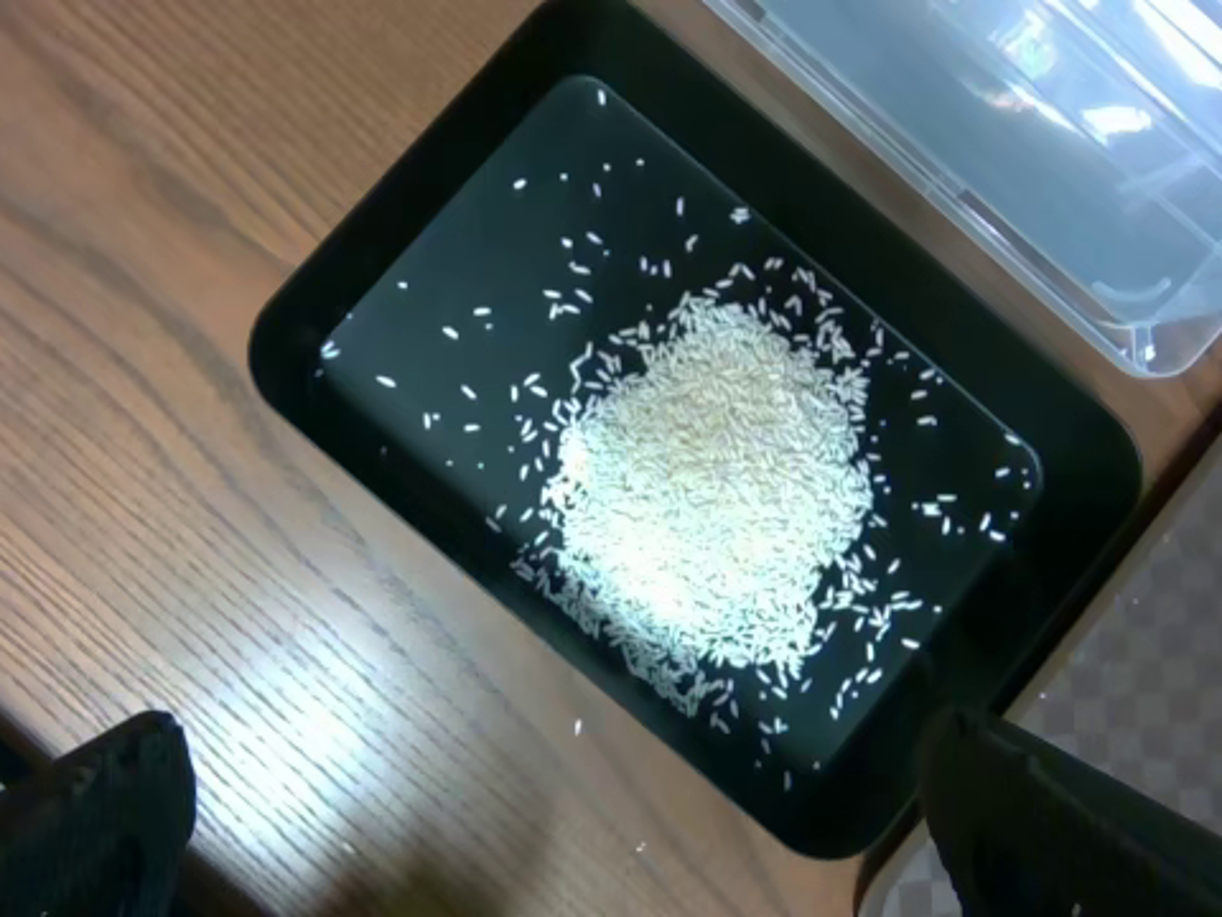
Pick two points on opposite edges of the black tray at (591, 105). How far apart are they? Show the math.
True size ≈ 19.3 cm
Edges: (532, 628), (882, 220)
Apparent size = √((882 − 532)² + (628 − 220)²) = 538 px
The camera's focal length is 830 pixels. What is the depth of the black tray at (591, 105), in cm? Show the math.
Depth = focal length × true size ÷ apparent size = 830 × 19.3 ÷ 538 = 29.8 cm
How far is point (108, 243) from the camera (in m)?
0.312
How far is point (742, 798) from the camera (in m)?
0.299
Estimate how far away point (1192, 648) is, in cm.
31.7
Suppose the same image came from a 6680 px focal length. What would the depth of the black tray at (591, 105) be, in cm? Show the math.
Depth = focal length × true size ÷ apparent size = 6680 × 19.3 ÷ 538 = 239.6 cm
